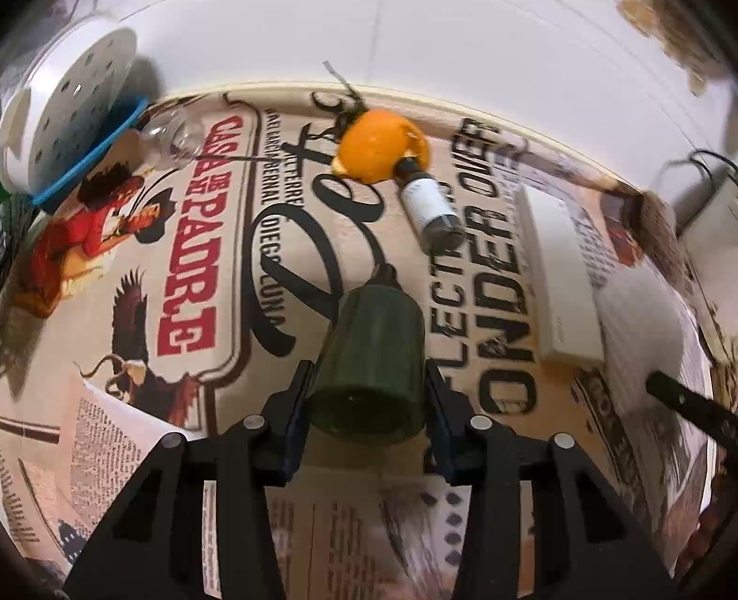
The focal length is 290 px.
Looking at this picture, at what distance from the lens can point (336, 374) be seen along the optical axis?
0.09m

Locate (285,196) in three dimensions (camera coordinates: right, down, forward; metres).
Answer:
(-0.059, -0.072, 0.187)

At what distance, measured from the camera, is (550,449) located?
0.06 meters

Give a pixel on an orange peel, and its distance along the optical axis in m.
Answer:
[378, 147], 0.183 m

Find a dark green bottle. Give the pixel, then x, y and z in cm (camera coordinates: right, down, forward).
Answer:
(369,359), at (0.0, 2.0, 9.4)

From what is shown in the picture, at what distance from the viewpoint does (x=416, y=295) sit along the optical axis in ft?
0.53

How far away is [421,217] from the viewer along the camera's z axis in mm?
169

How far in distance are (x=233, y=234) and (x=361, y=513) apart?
17.3 cm

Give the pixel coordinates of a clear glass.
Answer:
(173,134)

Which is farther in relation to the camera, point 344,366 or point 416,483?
point 416,483

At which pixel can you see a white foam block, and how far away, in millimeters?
[555,275], 167 millimeters

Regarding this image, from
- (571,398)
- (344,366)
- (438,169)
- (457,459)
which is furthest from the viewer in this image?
(438,169)

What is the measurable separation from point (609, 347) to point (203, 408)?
0.844 feet

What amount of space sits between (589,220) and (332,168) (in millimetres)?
272

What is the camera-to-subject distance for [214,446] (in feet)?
0.23

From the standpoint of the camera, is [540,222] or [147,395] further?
[540,222]

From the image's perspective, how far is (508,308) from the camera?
166 millimetres

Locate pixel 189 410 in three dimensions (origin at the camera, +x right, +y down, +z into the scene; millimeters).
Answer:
(-89, 55, 114)

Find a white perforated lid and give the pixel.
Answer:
(64, 117)

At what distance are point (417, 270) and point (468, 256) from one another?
40mm

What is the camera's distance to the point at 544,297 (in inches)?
6.37

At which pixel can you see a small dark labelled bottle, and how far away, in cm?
[430,206], 16.6 cm

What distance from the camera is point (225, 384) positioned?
0.12 meters
